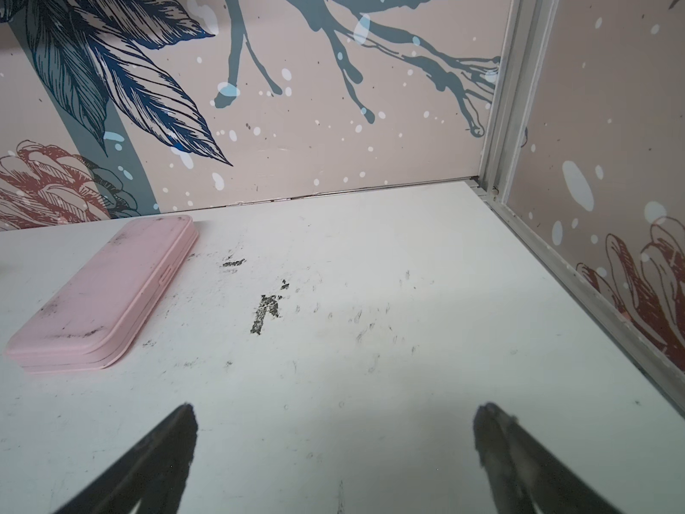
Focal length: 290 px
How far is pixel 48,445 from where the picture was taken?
Roughly 19.8 cm.
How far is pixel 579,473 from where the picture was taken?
Roughly 16.9 cm.
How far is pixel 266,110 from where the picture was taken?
Roughly 42.8 cm.
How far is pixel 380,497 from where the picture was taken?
Roughly 16.6 cm.
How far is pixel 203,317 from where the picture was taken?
Roughly 27.8 cm.
